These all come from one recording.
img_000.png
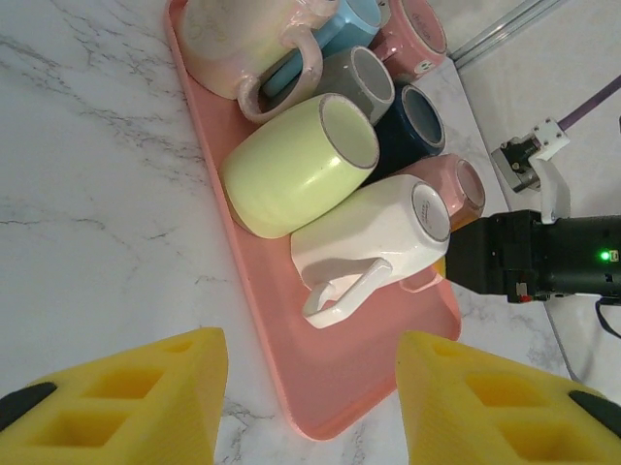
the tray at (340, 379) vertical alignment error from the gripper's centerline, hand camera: 19 cm down.
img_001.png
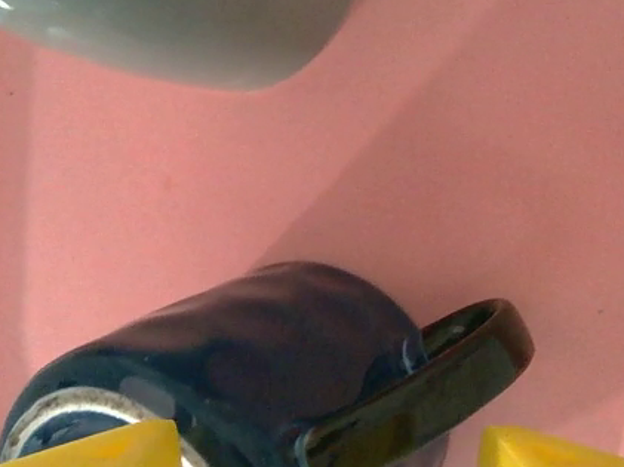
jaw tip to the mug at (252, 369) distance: 3 cm.
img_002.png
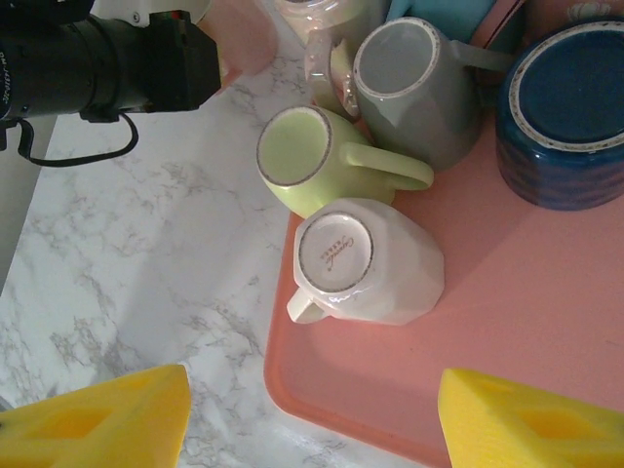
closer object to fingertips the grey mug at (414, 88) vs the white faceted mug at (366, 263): The white faceted mug.
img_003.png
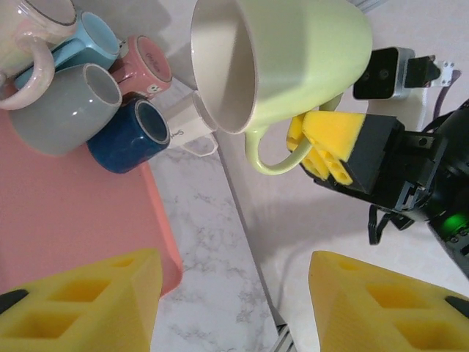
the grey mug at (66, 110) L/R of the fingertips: Left.
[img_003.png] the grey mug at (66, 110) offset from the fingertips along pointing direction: 22 cm.
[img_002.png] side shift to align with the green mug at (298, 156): 1 cm to the left.
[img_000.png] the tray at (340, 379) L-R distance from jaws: 2 cm to the right.
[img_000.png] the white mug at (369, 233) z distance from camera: 26 cm.
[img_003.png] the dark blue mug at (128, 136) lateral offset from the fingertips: 14 cm to the left.
